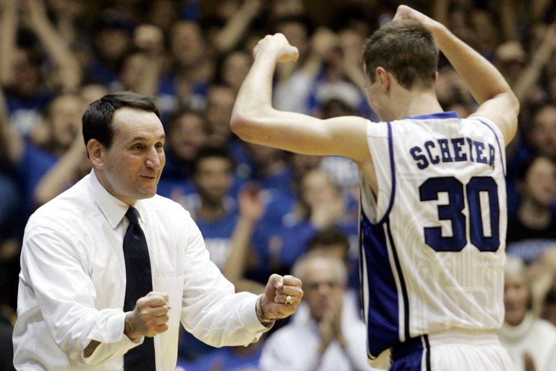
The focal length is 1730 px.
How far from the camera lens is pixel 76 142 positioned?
50.8 ft

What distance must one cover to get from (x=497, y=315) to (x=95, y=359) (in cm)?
173

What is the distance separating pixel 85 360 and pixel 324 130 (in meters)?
1.36

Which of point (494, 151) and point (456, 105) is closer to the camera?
point (494, 151)

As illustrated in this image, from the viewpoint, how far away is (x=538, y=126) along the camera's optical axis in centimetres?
1734

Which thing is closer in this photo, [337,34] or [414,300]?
[414,300]

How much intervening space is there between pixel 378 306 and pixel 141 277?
3.61 ft

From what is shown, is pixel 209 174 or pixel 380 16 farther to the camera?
pixel 380 16

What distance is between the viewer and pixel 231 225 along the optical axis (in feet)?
50.4

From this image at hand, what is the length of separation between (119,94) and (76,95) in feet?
27.1

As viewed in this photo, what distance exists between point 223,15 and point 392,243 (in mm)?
13279

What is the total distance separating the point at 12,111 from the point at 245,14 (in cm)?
407

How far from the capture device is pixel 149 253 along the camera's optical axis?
25.7 feet

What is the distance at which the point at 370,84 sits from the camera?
25.2 ft

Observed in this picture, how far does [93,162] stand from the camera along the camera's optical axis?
308 inches

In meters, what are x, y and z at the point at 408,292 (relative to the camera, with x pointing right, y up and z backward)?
(0.54, -0.44, -7.16)

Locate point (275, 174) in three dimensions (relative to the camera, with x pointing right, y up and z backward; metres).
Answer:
(-0.03, 0.11, -17.03)

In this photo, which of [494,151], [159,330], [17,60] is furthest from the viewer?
[17,60]

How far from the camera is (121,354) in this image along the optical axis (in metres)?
6.81

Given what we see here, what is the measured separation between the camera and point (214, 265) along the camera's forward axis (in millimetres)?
8414

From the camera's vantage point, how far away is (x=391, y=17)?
20687 millimetres

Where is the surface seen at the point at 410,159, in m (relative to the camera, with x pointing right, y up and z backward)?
(0.55, 0.11, -7.23)

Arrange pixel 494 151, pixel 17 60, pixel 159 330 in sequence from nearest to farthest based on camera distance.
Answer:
1. pixel 159 330
2. pixel 494 151
3. pixel 17 60
